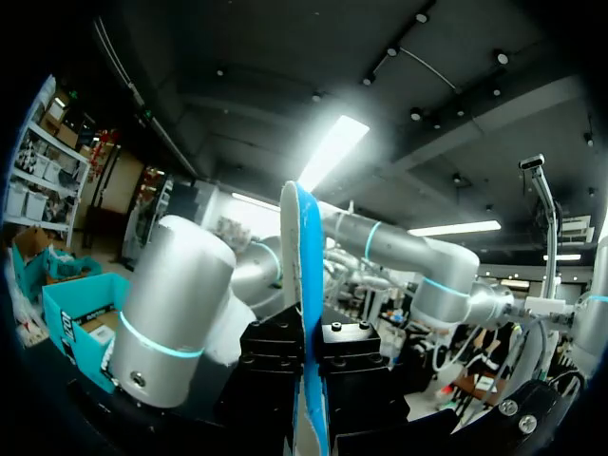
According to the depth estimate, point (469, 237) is 11.4 ft from the camera.
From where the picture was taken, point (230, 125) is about 9.3 ft away.
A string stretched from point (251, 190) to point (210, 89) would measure 8.7 ft.
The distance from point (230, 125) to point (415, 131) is 9.2 ft.
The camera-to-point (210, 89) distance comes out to 6.5 ft.
